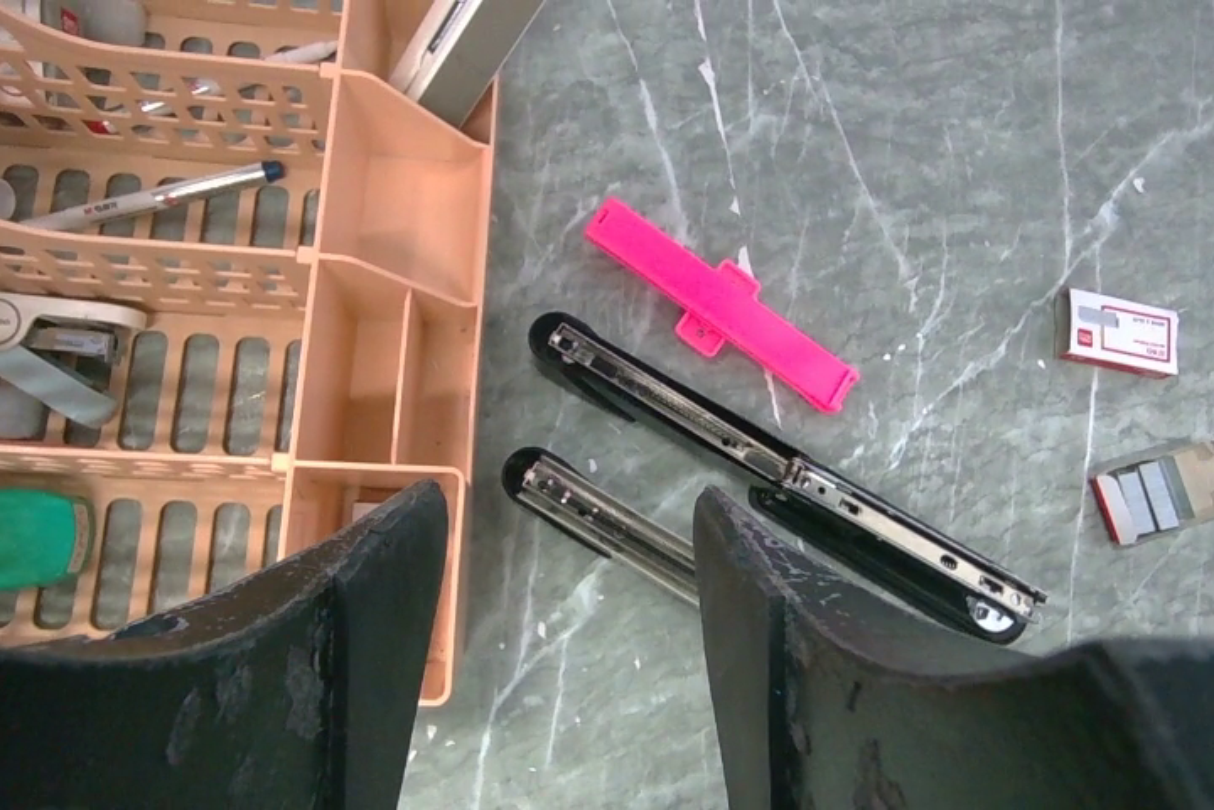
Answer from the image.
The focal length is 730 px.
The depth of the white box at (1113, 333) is 16.0 in.
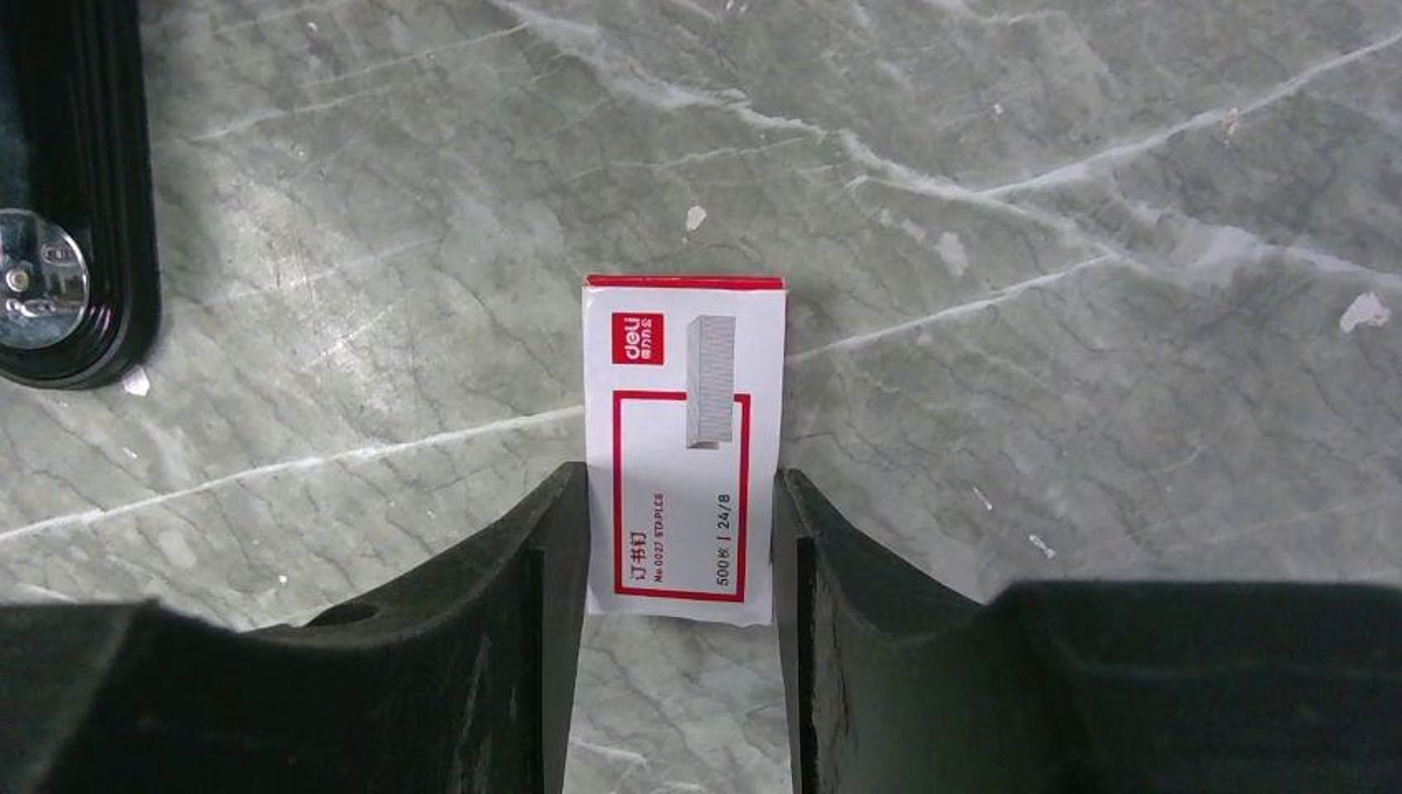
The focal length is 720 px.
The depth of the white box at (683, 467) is 5.6 in.
